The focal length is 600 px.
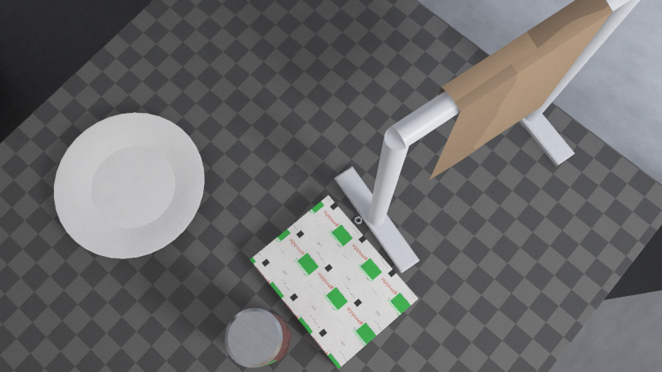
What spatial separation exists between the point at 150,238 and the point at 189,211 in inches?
2.54

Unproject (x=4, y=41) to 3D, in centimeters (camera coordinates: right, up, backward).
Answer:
(-97.7, 43.2, -180.3)

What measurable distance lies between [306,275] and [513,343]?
286 mm

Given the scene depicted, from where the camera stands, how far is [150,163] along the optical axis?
86.0 cm

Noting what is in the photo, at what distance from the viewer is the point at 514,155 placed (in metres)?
0.857

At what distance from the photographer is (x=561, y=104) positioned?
40.84 inches

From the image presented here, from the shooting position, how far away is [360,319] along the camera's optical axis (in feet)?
2.544

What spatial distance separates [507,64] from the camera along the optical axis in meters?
0.503

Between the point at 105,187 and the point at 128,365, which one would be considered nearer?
the point at 128,365

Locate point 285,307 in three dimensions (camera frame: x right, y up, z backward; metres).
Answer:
(-0.061, -0.163, -0.809)

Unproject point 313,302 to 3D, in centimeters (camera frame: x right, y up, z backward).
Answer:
(-2.3, -15.2, -78.2)

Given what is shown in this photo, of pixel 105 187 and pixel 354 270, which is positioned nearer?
pixel 354 270

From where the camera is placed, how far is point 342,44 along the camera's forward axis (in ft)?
2.972

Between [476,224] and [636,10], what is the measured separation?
33.7 cm

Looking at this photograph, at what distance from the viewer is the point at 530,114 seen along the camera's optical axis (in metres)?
0.837

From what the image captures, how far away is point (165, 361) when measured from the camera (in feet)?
2.606

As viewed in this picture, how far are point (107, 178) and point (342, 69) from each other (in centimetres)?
37.4

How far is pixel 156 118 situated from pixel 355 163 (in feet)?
0.953

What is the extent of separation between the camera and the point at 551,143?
847mm

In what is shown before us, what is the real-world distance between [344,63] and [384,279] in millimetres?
327
